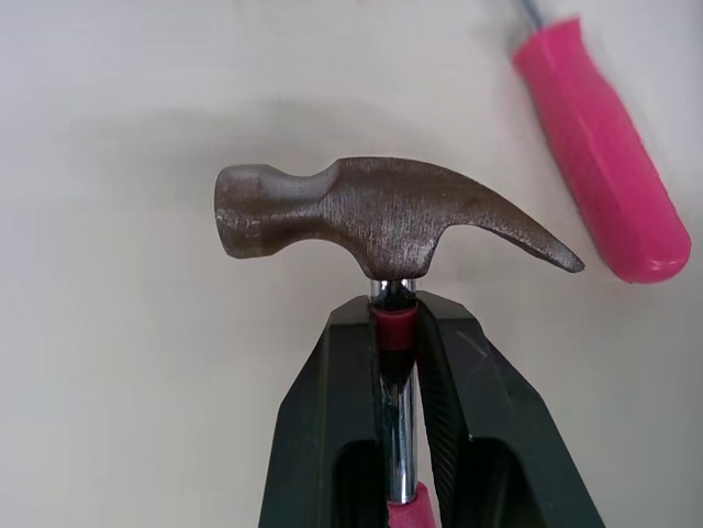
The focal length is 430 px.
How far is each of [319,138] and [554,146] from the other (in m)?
0.079

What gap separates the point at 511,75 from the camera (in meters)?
0.143

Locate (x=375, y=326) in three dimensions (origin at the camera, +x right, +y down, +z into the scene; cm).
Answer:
(0.4, 1.2, 8.7)

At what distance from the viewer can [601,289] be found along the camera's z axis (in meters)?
0.145

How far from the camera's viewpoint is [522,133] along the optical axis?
5.65 inches

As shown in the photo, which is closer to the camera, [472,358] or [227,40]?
[472,358]

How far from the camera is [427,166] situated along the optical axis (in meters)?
0.086

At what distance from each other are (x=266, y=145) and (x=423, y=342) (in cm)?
8.1

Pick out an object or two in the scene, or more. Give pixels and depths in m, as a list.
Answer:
- screwdriver (599, 154): 0.136 m
- hammer (375, 216): 0.084 m

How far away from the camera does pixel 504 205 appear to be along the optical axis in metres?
0.083

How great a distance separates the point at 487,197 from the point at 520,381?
0.035 metres

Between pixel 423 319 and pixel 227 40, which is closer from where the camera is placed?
pixel 423 319

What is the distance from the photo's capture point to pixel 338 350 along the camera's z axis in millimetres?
73

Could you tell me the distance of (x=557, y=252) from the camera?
85mm

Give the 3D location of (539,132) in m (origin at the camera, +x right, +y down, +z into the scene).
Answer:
(0.062, -0.045, 0.145)

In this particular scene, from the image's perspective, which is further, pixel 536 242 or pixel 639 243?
pixel 639 243

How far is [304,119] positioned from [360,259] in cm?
6.5

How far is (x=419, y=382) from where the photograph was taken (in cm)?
8.9
